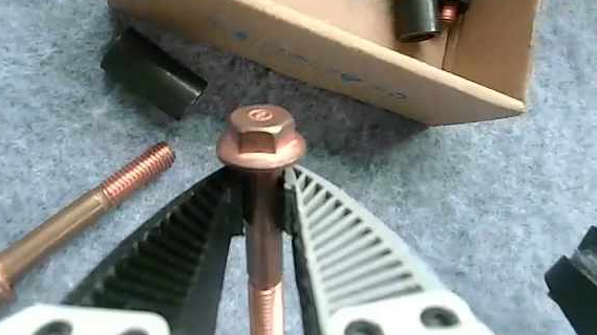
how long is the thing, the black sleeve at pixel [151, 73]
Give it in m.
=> 0.034 m
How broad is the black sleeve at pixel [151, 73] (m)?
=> 0.018 m
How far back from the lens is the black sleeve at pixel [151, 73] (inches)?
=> 6.4 in
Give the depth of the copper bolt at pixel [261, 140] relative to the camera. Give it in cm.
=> 10.7 cm
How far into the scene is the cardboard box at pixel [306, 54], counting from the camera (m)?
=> 0.165 m
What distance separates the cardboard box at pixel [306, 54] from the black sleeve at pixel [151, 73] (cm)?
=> 5.4 cm
